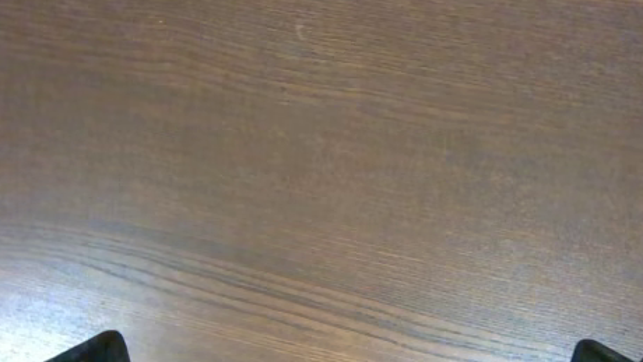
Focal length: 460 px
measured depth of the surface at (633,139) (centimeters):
30.1
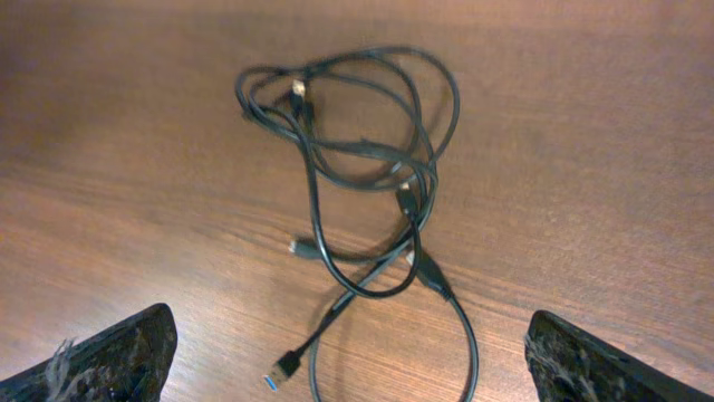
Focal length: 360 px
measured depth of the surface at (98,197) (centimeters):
44.2
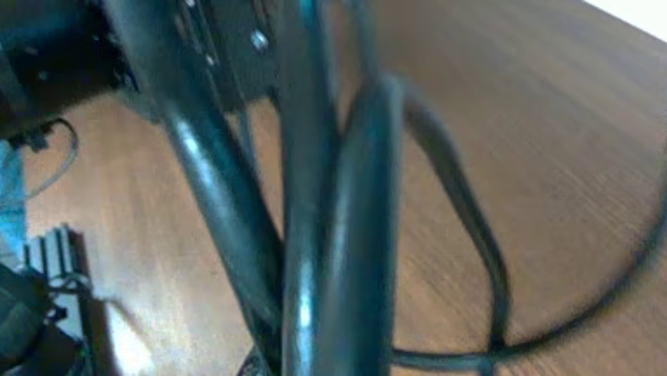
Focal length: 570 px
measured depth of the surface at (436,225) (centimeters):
58.6
